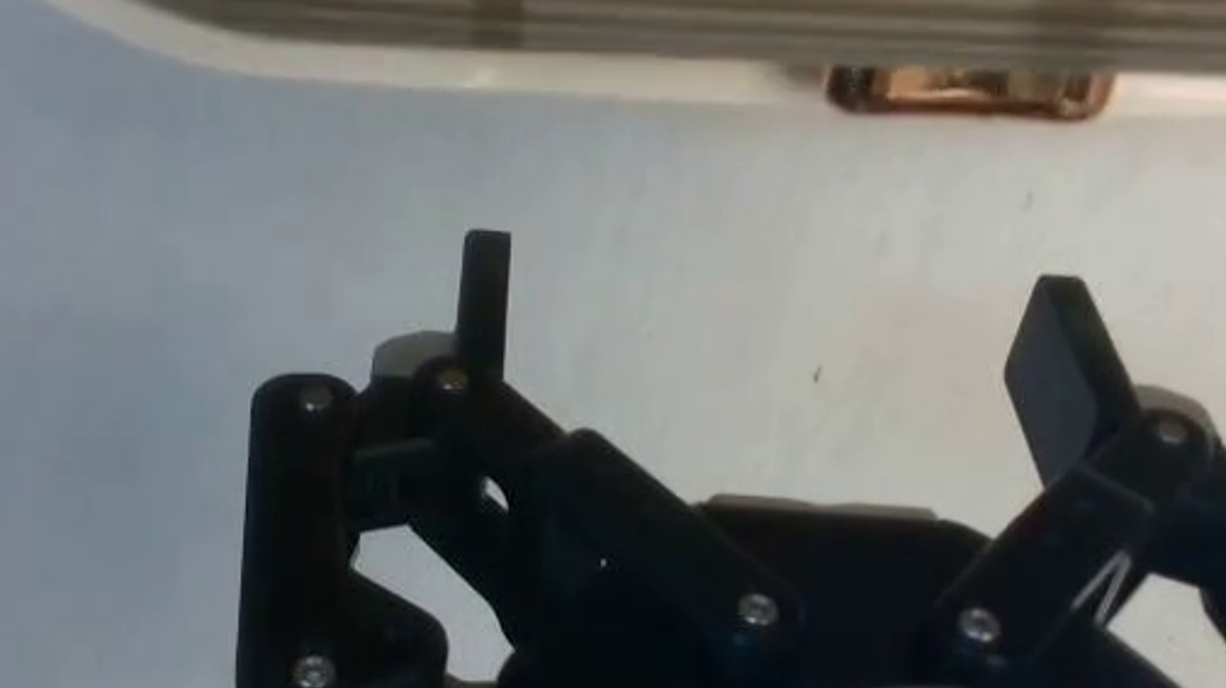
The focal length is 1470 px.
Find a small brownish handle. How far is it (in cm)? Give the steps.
Pixel: (966, 88)
Edges: (825, 90), (1107, 97)
Span in pixels = √((1107 − 825)² + (97 − 90)²) = 282 px
True span ≈ 7.1 cm
Distance = focal length × true span / span in pixels = 1470 × 7.1 / 282 = 37.0 cm
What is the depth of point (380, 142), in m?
0.389
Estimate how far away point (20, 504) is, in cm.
44.5
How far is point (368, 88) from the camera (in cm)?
38.3
